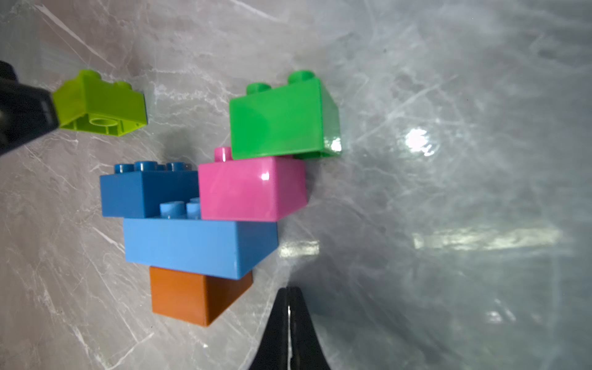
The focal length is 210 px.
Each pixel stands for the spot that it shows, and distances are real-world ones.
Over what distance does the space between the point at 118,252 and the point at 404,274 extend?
0.185m

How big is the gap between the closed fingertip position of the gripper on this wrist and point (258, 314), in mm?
24

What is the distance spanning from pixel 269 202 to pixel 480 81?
0.262ft

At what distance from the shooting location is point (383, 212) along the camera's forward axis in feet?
0.270

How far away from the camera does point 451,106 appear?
0.073 meters

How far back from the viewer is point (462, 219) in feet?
0.238

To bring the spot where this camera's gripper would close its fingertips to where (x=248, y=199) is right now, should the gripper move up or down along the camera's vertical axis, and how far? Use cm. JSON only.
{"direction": "up", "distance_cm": 4.5}

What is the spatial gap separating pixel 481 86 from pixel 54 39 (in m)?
0.297

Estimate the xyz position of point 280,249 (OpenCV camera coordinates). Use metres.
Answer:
(-0.005, 0.031, 0.101)

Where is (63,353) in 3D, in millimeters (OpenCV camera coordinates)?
(-208, 148, 191)

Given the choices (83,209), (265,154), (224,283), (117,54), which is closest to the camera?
(265,154)

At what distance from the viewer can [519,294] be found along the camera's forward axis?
6.8cm

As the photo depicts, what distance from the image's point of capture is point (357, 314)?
0.088m

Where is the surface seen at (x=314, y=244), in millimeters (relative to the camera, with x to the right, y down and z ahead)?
(11, 27, 94)

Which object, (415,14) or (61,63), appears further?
(61,63)

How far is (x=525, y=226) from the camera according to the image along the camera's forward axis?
6.6cm

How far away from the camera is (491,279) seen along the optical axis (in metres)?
0.070

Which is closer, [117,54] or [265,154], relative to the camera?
[265,154]

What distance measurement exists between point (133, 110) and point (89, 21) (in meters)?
0.095

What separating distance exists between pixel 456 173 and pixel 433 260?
3.0 cm

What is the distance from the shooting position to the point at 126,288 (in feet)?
0.490

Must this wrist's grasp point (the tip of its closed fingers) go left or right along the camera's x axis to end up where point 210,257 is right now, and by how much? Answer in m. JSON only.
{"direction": "left", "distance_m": 0.030}

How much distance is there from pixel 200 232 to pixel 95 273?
0.158 metres

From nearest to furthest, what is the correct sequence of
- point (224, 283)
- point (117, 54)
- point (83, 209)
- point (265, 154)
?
1. point (265, 154)
2. point (224, 283)
3. point (117, 54)
4. point (83, 209)

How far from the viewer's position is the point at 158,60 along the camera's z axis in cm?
12.8

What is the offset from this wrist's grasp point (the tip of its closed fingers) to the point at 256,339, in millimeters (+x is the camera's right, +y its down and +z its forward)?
(-18, 27, 13)

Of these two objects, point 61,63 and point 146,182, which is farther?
point 61,63
